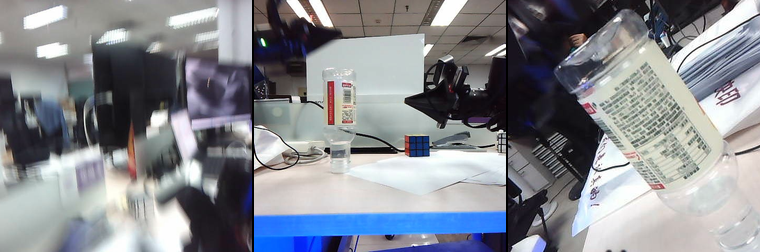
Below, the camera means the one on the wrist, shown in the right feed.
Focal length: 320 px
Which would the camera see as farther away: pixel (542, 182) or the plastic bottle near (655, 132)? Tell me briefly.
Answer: Of pixel (542, 182) and the plastic bottle near (655, 132), the camera is farther from pixel (542, 182).
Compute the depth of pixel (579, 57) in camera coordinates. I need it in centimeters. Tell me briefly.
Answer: The depth of pixel (579, 57) is 16.4 centimeters.
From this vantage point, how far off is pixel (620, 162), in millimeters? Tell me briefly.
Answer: From the viewpoint of this photo, pixel (620, 162) is 532 millimeters away.
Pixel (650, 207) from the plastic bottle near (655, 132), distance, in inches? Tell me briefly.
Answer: The Euclidean distance from pixel (650, 207) to the plastic bottle near (655, 132) measures 9.7 inches.
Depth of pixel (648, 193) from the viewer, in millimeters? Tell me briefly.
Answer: The distance between the lens and pixel (648, 193) is 432 millimeters.
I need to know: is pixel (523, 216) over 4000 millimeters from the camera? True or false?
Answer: false
